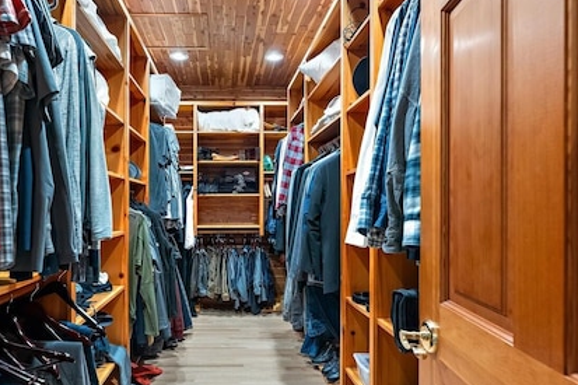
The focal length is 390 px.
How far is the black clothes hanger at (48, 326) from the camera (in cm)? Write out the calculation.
Endpoints: (18, 300), (85, 348)
Physical size ~ 29.3 cm
Size in pixels = sqrt((85 - 18)**2 + (348 - 300)**2) = 82 px
Distance = focal length * physical size / size in pixels = 390 * 29.3 / 82 = 139.4 cm
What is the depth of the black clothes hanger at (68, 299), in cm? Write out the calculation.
Endpoints: (31, 294), (105, 335)
Physical size ~ 32.4 cm
Size in pixels = sqrt((105 - 31)**2 + (335 - 294)**2) = 85 px
Distance = focal length * physical size / size in pixels = 390 * 32.4 / 85 = 148.7 cm
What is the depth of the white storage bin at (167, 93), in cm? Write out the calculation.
Endpoints: (165, 73), (165, 119)
Physical size ~ 38.5 cm
Size in pixels = 119 - 73 = 46 px
Distance = focal length * physical size / size in pixels = 390 * 38.5 / 46 = 326.4 cm
